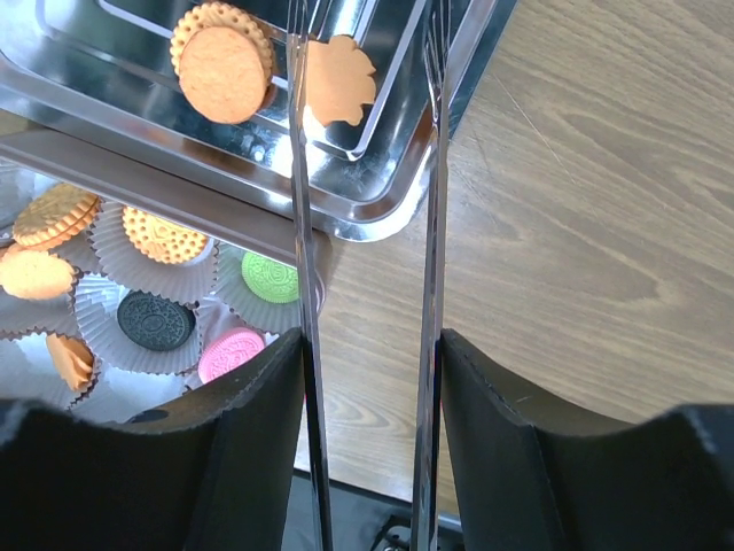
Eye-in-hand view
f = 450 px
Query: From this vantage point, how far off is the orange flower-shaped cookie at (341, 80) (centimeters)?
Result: 22.7
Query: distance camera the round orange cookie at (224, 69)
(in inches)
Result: 8.6
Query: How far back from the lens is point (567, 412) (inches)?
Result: 3.0
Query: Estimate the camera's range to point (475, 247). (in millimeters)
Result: 285
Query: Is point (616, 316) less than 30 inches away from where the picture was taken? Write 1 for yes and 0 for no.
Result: 1
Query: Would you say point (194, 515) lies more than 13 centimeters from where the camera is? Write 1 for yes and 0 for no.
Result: 0
